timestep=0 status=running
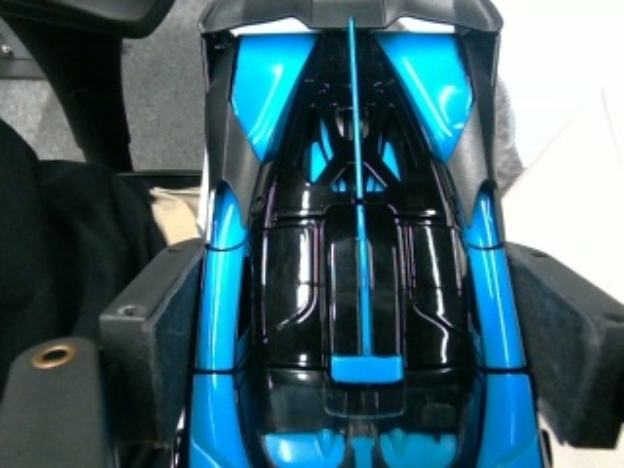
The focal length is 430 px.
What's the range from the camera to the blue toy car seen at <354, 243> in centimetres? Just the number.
8.3

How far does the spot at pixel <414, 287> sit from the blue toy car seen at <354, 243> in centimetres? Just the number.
1.5

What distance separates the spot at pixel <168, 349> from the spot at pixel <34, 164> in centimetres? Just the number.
29.3

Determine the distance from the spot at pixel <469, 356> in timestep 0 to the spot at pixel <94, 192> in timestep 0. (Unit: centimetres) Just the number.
34.5

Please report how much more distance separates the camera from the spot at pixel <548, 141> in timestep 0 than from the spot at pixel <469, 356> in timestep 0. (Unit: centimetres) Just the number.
23.9

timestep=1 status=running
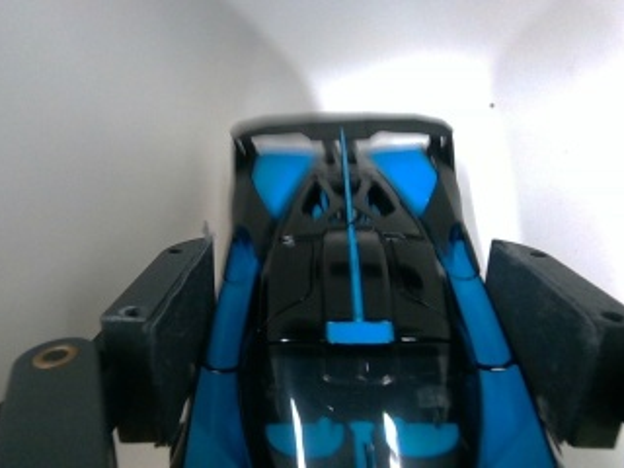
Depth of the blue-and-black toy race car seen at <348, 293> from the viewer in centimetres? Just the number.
8.1

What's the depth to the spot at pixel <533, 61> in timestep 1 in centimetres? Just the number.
16.9

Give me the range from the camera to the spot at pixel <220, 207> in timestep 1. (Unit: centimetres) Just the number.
18.2

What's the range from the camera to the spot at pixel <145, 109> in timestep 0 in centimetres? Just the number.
115.1

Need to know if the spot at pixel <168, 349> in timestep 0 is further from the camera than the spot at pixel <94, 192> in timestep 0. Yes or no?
no

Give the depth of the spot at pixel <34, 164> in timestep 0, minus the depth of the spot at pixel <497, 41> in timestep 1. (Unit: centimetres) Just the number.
12.5

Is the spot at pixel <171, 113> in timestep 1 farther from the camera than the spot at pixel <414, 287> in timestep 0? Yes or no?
yes

